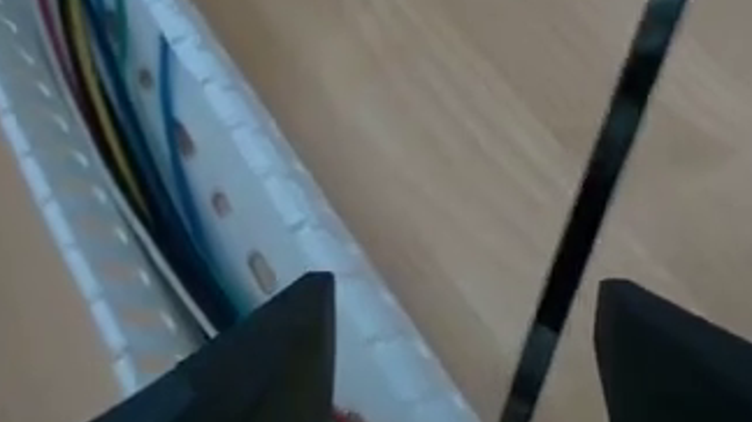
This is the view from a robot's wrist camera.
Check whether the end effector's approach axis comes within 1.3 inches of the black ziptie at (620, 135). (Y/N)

N

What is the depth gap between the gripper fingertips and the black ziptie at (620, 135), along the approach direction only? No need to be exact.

3 inches

